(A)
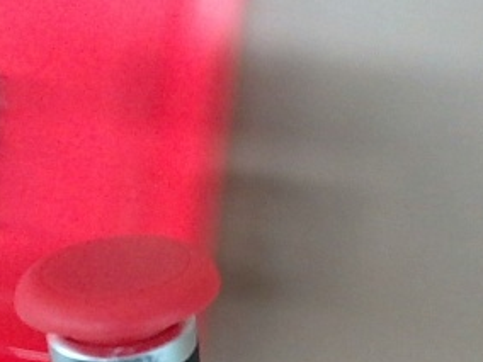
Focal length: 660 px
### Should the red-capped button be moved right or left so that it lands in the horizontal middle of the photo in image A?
right

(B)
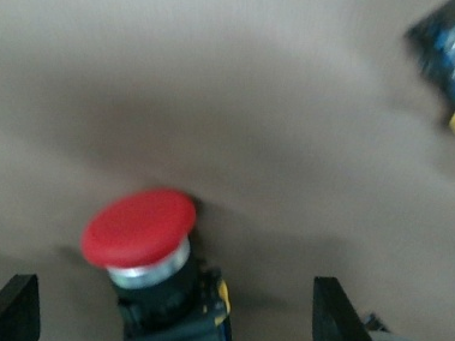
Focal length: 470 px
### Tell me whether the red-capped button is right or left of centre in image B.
left

